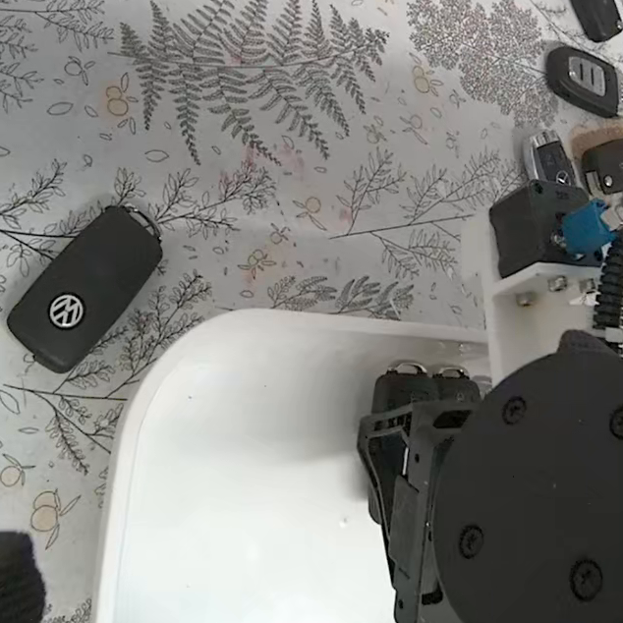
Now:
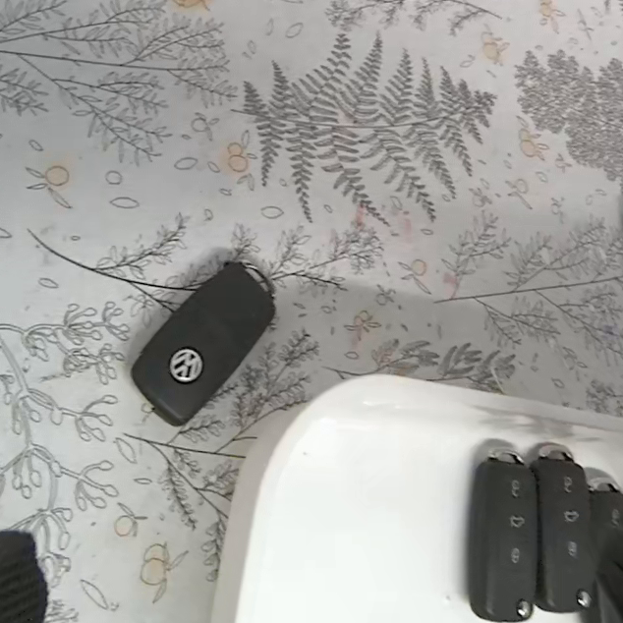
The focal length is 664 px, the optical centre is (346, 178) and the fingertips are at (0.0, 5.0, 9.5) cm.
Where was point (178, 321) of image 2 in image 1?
[58, 268]
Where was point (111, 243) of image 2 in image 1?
out of view
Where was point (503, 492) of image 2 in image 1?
[400, 414]
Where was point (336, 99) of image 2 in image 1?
[221, 40]
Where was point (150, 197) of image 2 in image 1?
[22, 144]
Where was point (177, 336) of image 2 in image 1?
[56, 283]
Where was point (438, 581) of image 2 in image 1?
[341, 504]
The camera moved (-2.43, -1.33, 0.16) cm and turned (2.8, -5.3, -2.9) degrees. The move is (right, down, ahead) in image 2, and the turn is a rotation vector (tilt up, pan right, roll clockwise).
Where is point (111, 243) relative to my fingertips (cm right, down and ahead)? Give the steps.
Same point in image 1: out of view, so can't triangulate
Depth by eye ≈ 28.1 cm
Right of the camera ≈ -10.0 cm
Down from the camera ≈ 2.6 cm
From the fingertips = (right, down, depth) − fingertips = (-10.0, 2.6, 28.1) − (0.0, 5.0, 9.5) = (-10.0, -2.4, 18.6) cm
Between the fingers? no
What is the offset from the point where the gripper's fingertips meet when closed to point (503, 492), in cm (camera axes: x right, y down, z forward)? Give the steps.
Same point in image 1: (400, 414)
Lens distortion: small
With the camera's turn undone = (400, 414) rotated by (-2.8, 5.3, 2.9) degrees = (451, 458)
Disparity in x = 451 − 503 = -52 px
Pixels from centre = 451 − 346 = 105 px
Depth = (focal length × move right − pixels from centre × move ahead) / disparity = (664 × (-2.43) − 105 × 0.16) / (-52) = (-1613.52 − 16.8) / (-52) = -1630.32 / (-52) = 31.4 cm
Right of the camera ≈ 7.4 cm
Down from the camera ≈ 13.9 cm
From the fingertips = (right, down, depth) − fingertips = (7.4, 13.9, 31.4) − (0.0, 5.0, 9.5) = (7.4, 8.9, 21.9) cm
Between the fingers? no
